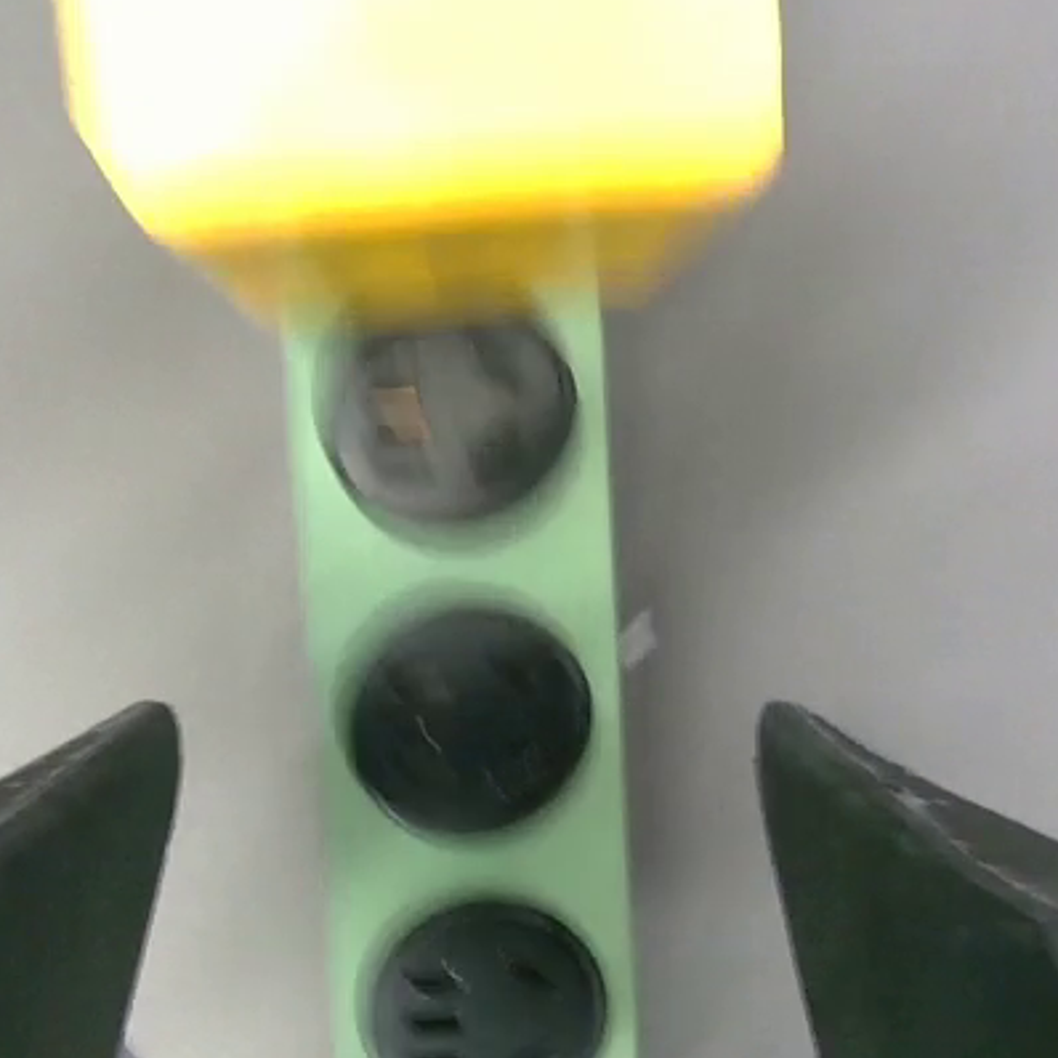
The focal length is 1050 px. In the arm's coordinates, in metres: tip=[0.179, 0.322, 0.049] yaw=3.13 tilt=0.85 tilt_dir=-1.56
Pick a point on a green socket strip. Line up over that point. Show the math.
Green socket strip: at (538, 562)
Where the gripper would land: (469, 718)
Error right in the image ≈ 0.010 m
Error up in the image ≈ 0.023 m
Image right, in the arm's axes = (cos(yaw), sin(yaw)) = (cos(3.13), sin(3.13)) = (-1.000, 0.012)
Image up, in the arm's axes = (-sin(yaw), cos(yaw)) = (-0.012, -1.000)
Move = error right · image right + error up · image up = 0.010 · (-1.000, 0.012) + 0.023 · (-0.012, -1.000) = (-0.010, -0.023) m
Target = tip + move = (0.179, 0.322) + (-0.010, -0.023) = (0.169, 0.299) m
Length of the move = √((-0.010)² + (-0.023)²) = 0.025 m
Lined up before moving (within 0.02 m)? 0.025 ≥ 0.02, so no
